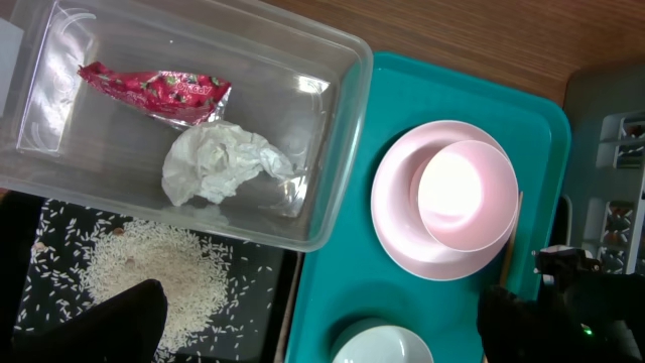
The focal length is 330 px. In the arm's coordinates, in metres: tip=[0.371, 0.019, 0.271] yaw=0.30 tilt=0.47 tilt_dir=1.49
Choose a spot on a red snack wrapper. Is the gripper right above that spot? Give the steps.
Red snack wrapper: at (179, 97)
Spot straight below the gripper: (276, 207)
Error right in the picture ~ -0.098 m
Error up in the picture ~ 0.114 m
Picture right, in the arm's axes = (cos(yaw), sin(yaw)) = (cos(0.30), sin(0.30)) = (0.955, 0.296)
Picture up, in the arm's axes = (-sin(yaw), cos(yaw)) = (-0.296, 0.955)
Move = error right * picture right + error up * picture up = -0.098 * (0.955, 0.296) + 0.114 * (-0.296, 0.955) = (-0.127, 0.080) m
Goal = tip + move = (0.371, 0.019) + (-0.127, 0.080) = (0.244, 0.099) m
Distance to move = sqrt((-0.127)**2 + 0.080**2) = 0.150 m
Lined up (within 0.02 m)? 0.150 >= 0.02, so no
